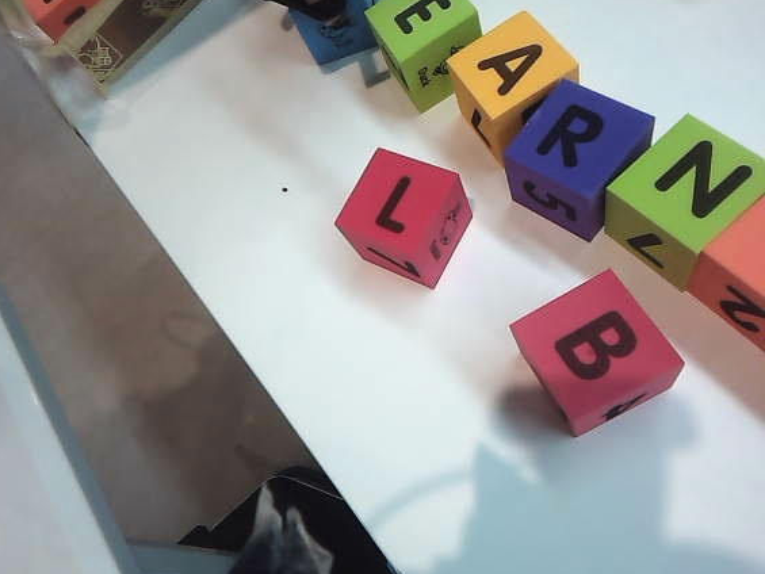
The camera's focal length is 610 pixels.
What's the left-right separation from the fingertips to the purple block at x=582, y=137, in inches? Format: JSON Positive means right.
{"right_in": 4.8}

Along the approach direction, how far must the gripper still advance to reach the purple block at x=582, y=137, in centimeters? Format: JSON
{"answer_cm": 23.4}

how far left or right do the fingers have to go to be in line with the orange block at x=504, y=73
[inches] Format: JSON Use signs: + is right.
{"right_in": 3.5}

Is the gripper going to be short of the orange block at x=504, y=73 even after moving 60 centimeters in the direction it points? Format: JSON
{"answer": false}

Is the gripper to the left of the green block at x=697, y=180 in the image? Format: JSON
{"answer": true}

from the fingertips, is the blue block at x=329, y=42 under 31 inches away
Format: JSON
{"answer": true}

